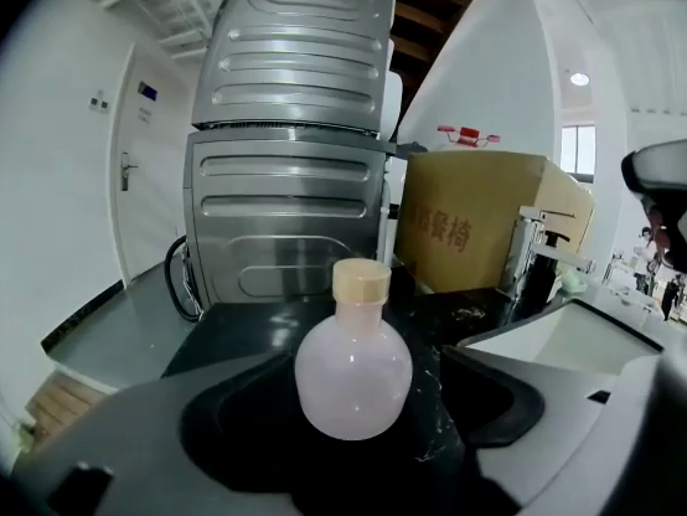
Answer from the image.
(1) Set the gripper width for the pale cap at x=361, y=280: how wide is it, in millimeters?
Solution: 31 millimeters
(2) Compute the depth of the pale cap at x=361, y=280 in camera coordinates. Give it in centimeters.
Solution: 9.6 centimeters
